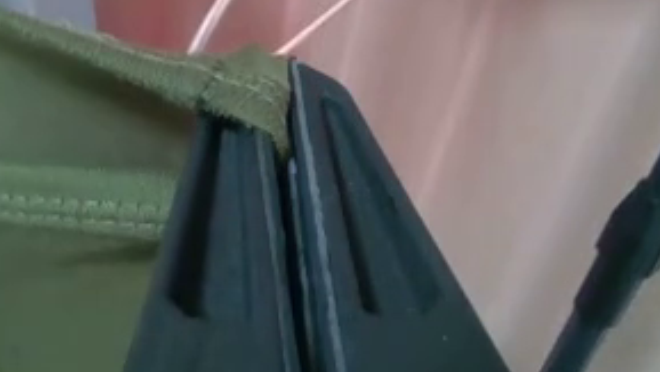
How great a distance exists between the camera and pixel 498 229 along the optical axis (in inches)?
31.42

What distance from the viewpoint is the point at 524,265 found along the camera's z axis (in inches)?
32.09

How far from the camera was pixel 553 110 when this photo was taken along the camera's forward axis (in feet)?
2.340

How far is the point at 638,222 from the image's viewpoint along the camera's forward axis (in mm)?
417

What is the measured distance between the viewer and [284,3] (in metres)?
0.723

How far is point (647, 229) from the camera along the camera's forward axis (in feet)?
1.374

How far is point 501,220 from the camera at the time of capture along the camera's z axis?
0.792 meters

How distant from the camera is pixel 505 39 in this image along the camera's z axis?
689mm

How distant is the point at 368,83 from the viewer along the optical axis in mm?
749
